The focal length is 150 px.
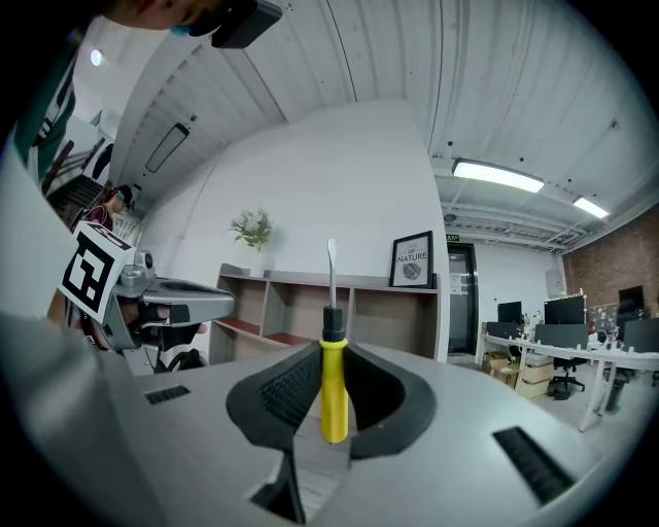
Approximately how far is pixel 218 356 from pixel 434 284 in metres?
1.066

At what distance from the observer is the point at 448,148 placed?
1298 millimetres

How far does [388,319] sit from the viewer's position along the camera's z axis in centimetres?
58.8

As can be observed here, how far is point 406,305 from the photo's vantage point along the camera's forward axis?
0.575 m

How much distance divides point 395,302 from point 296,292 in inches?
17.93

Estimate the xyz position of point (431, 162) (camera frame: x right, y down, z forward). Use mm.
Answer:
(1287, -1275, 1541)

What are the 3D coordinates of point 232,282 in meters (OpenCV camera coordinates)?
(-0.553, 0.108, 0.803)

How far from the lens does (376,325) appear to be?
600 millimetres

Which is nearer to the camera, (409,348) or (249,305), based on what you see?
(409,348)

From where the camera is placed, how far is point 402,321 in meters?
0.568

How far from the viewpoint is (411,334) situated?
21.36 inches

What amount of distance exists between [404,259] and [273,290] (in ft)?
1.812

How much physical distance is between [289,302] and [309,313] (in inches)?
4.45

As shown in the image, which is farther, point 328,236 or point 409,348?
point 328,236

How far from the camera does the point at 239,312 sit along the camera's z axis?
82.9 centimetres

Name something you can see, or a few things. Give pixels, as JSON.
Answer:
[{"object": "screwdriver", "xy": [335, 387]}]

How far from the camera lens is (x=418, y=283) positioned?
48.9cm
